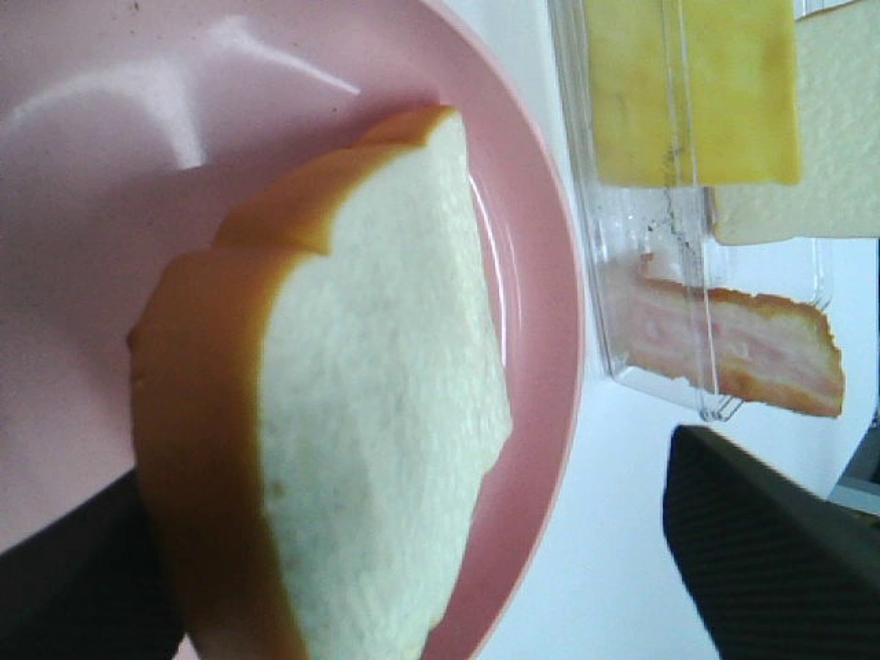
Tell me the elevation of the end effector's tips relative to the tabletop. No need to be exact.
Around 80mm
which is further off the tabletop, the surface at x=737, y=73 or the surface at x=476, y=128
The surface at x=737, y=73
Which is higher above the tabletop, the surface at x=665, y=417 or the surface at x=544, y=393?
The surface at x=544, y=393
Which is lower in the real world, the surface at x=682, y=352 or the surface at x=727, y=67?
The surface at x=682, y=352
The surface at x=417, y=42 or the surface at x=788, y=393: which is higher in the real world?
The surface at x=788, y=393
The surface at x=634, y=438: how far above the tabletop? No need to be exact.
Around 0mm
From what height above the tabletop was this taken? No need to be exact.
Around 163mm
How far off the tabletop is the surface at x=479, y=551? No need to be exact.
Around 20mm
